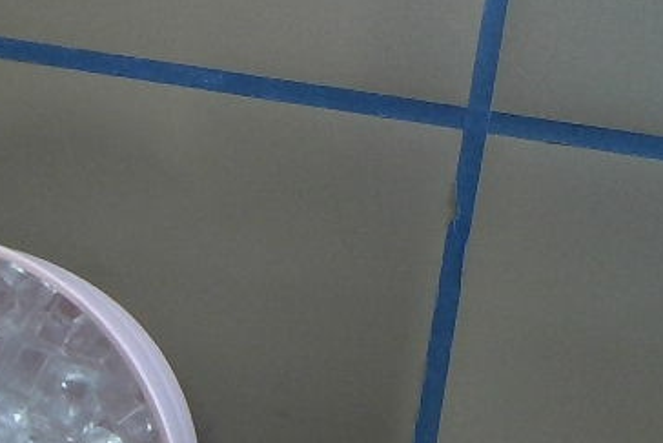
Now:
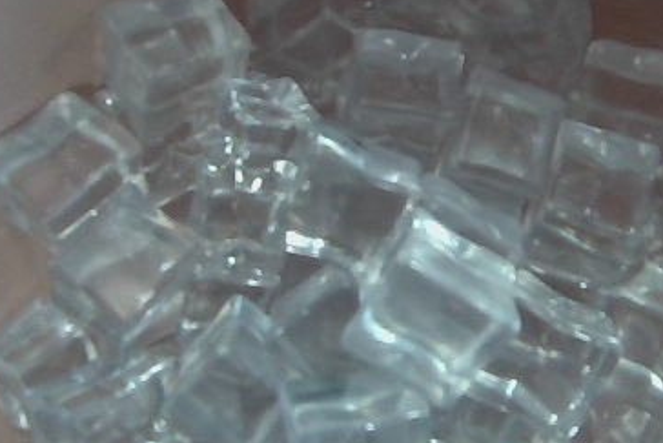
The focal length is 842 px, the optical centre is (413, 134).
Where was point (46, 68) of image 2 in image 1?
out of view
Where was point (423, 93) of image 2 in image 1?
out of view
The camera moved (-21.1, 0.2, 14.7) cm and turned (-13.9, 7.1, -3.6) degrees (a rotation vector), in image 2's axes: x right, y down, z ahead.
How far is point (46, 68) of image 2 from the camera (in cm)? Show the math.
Match in image 1: out of view, so can't triangulate
Estimated depth ≈ 16.4 cm
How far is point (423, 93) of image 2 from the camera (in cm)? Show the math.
Match in image 1: out of view, so can't triangulate
Estimated depth ≈ 16.6 cm
